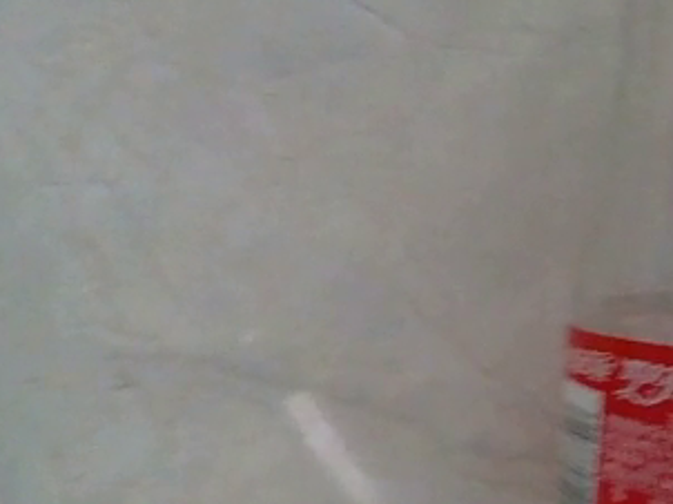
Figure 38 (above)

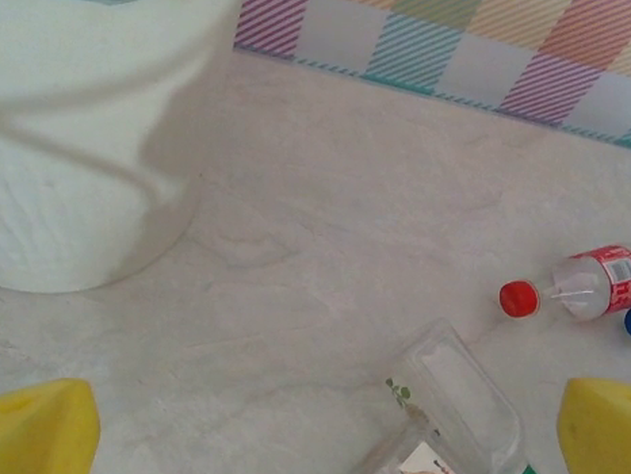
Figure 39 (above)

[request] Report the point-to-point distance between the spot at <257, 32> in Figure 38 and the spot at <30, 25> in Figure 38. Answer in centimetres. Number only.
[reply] 6.6
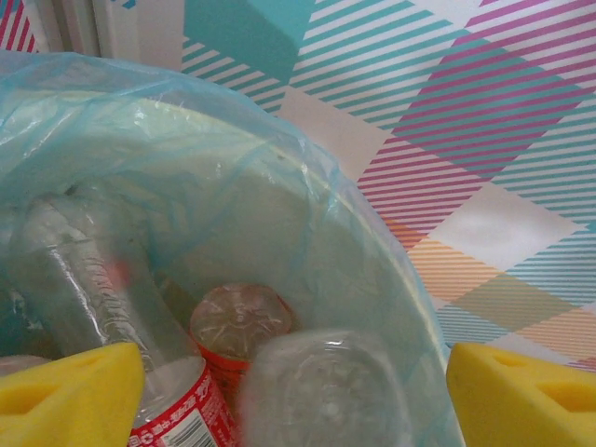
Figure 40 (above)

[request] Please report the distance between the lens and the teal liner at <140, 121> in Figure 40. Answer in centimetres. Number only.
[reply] 17.2
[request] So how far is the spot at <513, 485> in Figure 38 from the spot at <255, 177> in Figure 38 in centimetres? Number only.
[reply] 9.4
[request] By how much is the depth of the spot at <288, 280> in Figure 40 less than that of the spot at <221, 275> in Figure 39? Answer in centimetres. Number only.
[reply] 22.1
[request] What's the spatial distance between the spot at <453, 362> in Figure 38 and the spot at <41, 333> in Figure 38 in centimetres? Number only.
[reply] 11.1
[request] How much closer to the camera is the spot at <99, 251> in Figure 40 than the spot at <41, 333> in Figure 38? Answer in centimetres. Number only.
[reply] 4.6
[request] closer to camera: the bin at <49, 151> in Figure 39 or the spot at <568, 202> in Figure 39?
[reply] bin at <49, 151> in Figure 39
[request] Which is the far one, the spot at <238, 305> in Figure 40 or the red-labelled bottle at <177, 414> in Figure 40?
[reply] spot at <238, 305> in Figure 40
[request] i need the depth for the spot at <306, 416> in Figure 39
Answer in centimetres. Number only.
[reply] 39.9
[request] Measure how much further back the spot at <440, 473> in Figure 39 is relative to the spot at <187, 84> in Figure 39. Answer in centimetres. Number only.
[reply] 7.3
